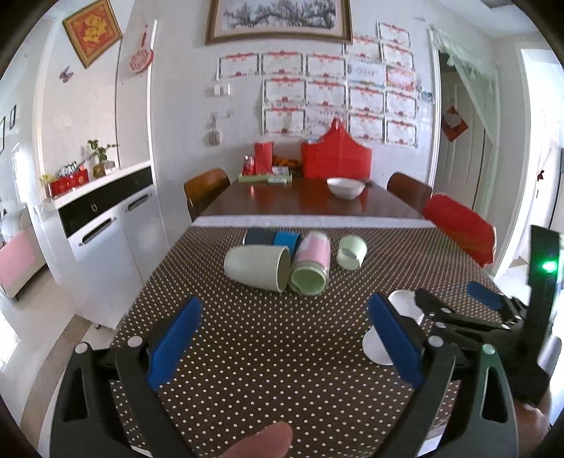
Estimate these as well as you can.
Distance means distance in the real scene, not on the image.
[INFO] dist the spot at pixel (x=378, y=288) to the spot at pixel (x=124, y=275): 1411 millimeters
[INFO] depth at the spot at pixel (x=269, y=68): 1109 millimeters
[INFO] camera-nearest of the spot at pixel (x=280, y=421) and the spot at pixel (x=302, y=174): the spot at pixel (x=280, y=421)
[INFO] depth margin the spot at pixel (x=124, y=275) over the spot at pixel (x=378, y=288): 711 millimeters
